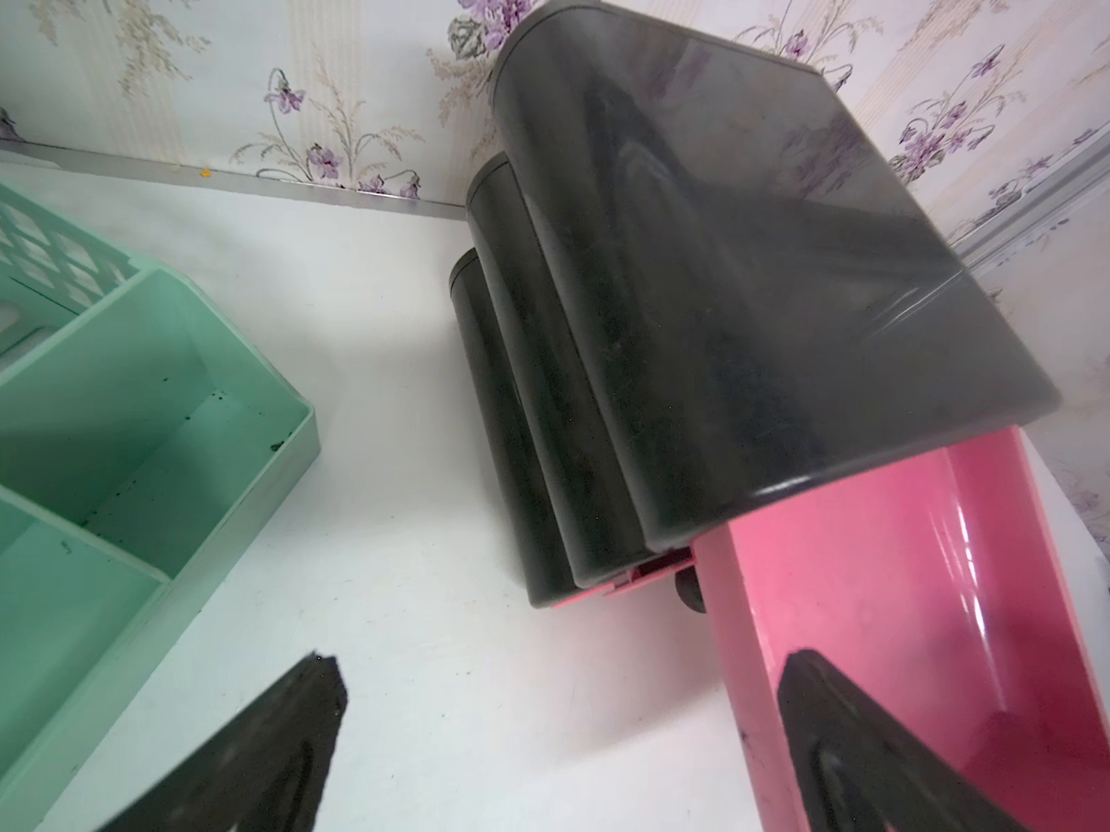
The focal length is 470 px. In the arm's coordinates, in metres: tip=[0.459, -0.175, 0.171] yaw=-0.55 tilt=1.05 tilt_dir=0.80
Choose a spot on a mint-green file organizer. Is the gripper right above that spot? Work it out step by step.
Mint-green file organizer: at (50, 469)
Where the gripper would land: (444, 696)
Offset right in the image ~ -0.160 m
Offset up in the image ~ 0.067 m
Image right, in the arm's axes = (cos(yaw), sin(yaw)) = (cos(-0.55), sin(-0.55)) = (0.853, -0.523)
Image up, in the arm's axes = (-sin(yaw), cos(yaw)) = (0.523, 0.853)
Move = offset right * image right + offset up * image up = -0.160 * (0.853, -0.523) + 0.067 * (0.523, 0.853) = (-0.101, 0.141) m
Target = tip + move = (0.459, -0.175) + (-0.101, 0.141) = (0.358, -0.034) m
Distance to move = sqrt((-0.101)**2 + 0.141**2) = 0.173 m
Lined up (within 0.02 m)? 0.173 >= 0.02, so no
